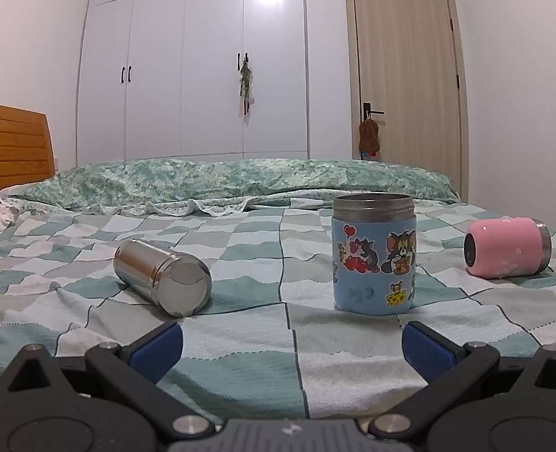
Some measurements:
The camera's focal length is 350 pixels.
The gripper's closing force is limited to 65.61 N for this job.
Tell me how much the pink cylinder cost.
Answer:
Can't tell from the photo
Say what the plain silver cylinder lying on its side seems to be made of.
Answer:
Shiny metal, likely steel
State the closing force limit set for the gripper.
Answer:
65.61 N
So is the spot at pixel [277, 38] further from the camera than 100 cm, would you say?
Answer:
Yes.
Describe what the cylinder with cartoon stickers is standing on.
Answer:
It is standing on a checked cloth bedspread.
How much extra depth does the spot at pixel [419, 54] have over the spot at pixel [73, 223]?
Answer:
About 137 cm.
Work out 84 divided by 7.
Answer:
12
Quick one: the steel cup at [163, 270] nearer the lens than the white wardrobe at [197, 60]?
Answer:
Yes.
